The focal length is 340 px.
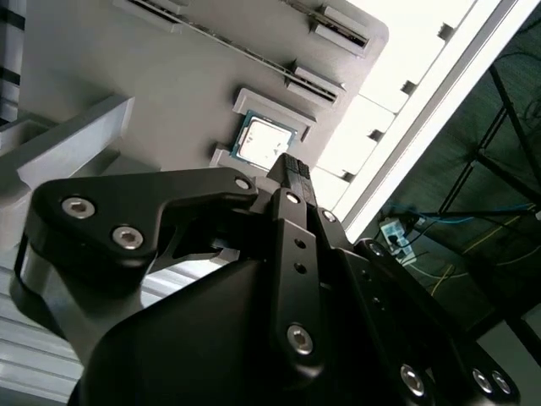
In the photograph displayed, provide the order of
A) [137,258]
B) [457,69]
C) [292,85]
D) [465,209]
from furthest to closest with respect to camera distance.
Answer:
1. [465,209]
2. [457,69]
3. [292,85]
4. [137,258]

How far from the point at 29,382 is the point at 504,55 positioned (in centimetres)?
135.4

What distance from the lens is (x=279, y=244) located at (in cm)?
9.2

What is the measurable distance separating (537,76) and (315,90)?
47.12 inches

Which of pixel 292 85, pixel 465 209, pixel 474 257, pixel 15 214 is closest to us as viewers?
pixel 15 214

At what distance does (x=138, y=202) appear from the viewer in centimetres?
8.2

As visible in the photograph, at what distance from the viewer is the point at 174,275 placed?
1.090 ft

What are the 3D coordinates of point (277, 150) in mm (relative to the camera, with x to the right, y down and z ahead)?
(6, -37, 243)

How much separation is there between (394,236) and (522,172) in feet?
1.630

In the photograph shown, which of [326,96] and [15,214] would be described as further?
[326,96]

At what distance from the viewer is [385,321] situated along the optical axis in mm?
79

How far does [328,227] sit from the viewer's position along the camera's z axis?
12.1 cm

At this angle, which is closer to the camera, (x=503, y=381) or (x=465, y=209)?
(x=503, y=381)

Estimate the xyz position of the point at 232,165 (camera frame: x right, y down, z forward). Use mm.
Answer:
(-28, -27, 254)

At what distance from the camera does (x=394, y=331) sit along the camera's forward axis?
0.256ft

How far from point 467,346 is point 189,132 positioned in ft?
0.710

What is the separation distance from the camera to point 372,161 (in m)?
0.270

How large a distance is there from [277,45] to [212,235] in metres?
0.159

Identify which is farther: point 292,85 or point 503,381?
point 292,85

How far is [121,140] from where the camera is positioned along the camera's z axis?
0.834 ft

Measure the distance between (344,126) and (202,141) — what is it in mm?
109

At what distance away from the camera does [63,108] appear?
0.242 meters

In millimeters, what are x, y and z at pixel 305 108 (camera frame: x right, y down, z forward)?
(26, -66, 240)
